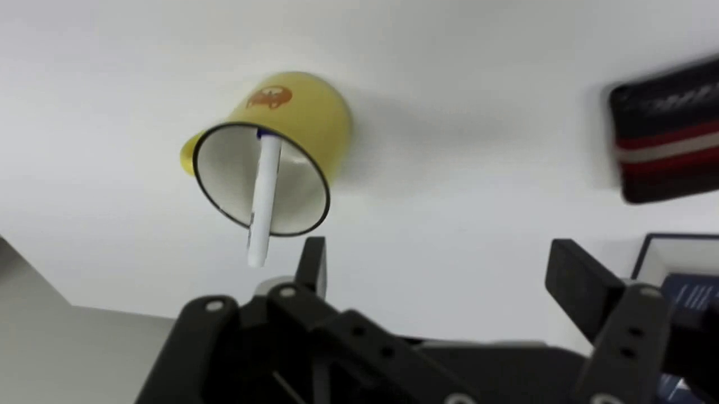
Please tell me the depth of the pen at (264, 193) as seen from the camera. No need to be exact. Reply in plain English.
The camera is 0.26 meters from the pen at (264, 193).
Distance of the surface at (297, 125) from the lens? No need to be exact. Reply in plain English.
Depth: 0.26 meters.
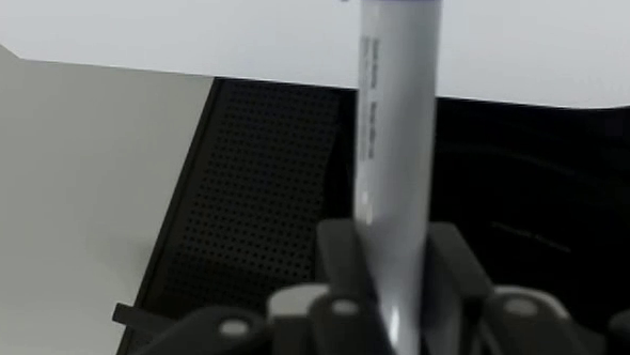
Please tell me the depth of the pen at (399, 82) as seen from the camera. No need to be exact. Reply in plain English.
The camera is 0.15 meters from the pen at (399, 82).
Distance of the surface at (232, 80) from the lens? No need to be exact. Reply in plain English.
Depth: 0.90 meters.
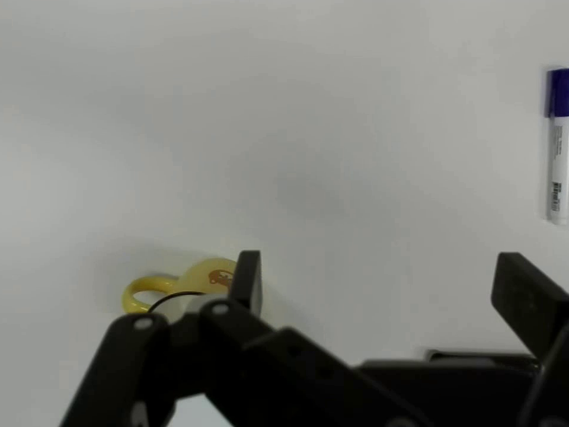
Please tell me the depth of the surface at (272, 203) as seen from the camera. No need to be exact. Reply in plain English.
The camera is 0.41 meters from the surface at (272, 203).
Distance of the surface at (23, 354) from the lens? No need to be exact. Reply in plain English.
Depth: 0.49 meters.
